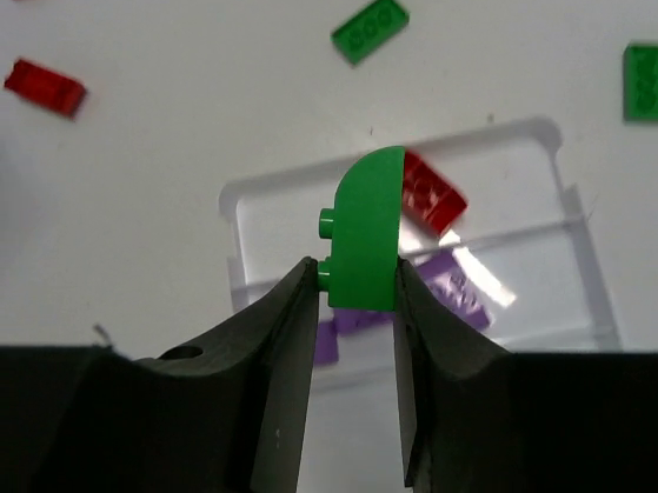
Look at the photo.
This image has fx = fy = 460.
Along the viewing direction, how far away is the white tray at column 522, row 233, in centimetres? about 36.1 centimetres
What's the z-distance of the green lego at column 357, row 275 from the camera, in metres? about 0.136 metres
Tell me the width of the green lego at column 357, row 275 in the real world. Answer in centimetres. about 2.4 centimetres
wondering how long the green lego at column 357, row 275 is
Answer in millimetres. about 45 millimetres
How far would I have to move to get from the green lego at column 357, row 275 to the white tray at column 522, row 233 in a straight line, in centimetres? about 25.4 centimetres
